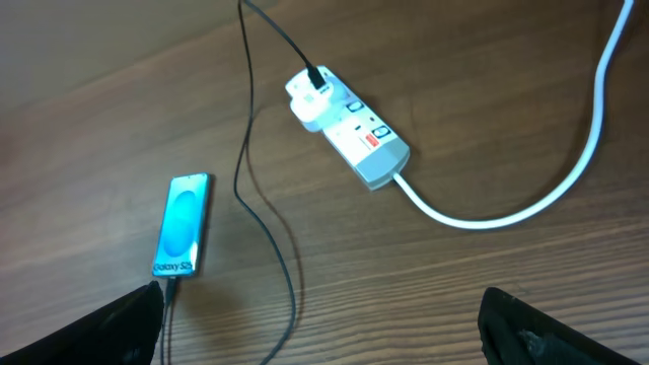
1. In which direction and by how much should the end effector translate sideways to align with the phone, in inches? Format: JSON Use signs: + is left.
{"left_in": 7.5}
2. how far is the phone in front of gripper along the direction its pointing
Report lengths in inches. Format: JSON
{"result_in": 12.4}
